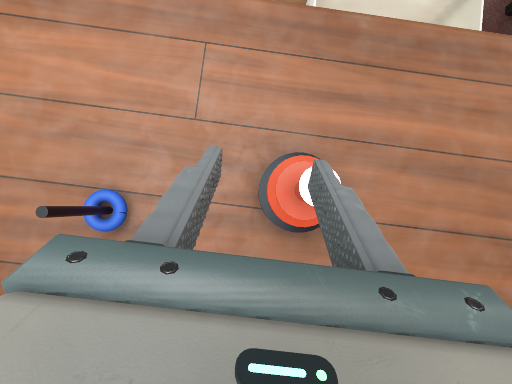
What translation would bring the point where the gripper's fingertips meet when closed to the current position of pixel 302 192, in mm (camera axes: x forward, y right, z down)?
(71, 40, 19)

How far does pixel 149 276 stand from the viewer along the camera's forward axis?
2.68 inches

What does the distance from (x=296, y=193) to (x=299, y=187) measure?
0.202 ft

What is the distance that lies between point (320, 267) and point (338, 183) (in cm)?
9.6

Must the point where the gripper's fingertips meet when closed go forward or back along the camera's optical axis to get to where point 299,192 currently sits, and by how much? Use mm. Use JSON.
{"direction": "forward", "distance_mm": 74}

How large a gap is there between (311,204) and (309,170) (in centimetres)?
3.5

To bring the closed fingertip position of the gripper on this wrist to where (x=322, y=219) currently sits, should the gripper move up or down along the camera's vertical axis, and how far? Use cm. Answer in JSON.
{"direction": "down", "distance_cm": 3.4}

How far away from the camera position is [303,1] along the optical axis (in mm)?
1315

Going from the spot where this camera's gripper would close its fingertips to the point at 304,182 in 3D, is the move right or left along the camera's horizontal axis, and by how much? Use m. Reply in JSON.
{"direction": "right", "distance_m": 0.042}

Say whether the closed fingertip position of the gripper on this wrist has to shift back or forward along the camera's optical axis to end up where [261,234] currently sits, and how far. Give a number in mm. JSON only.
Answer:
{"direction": "forward", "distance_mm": 195}

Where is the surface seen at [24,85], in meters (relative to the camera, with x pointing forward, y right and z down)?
(0.401, -0.341, -0.157)

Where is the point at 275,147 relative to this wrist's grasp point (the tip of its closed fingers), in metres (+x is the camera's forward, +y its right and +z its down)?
(0.203, 0.021, -0.048)

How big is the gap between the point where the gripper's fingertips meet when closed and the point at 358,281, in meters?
0.140

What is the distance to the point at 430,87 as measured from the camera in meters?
0.424

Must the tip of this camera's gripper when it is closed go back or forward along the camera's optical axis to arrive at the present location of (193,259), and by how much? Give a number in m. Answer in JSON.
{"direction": "back", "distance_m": 0.132}

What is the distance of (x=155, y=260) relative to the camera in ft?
0.240

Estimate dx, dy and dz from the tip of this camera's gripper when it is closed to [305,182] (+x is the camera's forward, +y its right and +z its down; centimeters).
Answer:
(7.2, 4.3, 0.9)

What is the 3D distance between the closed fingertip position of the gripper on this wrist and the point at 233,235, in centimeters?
21.4

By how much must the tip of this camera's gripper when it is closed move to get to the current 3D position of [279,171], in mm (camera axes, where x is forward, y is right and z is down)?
(151, 23, -9)

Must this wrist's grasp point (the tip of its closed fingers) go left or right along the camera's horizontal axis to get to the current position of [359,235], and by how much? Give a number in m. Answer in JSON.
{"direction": "right", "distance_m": 0.036}
